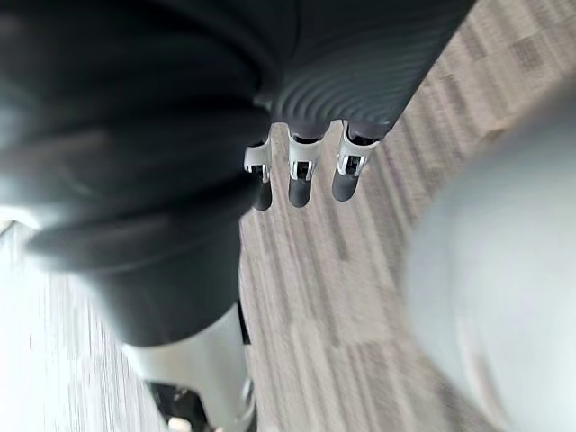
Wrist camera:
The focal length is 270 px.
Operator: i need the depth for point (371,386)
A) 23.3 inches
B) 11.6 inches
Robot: A
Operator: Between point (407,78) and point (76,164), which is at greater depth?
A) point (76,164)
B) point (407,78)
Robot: B
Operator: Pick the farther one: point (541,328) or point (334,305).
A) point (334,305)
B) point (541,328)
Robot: A
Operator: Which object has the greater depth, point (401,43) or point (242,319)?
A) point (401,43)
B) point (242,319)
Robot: B
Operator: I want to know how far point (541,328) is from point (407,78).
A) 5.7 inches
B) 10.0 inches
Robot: A
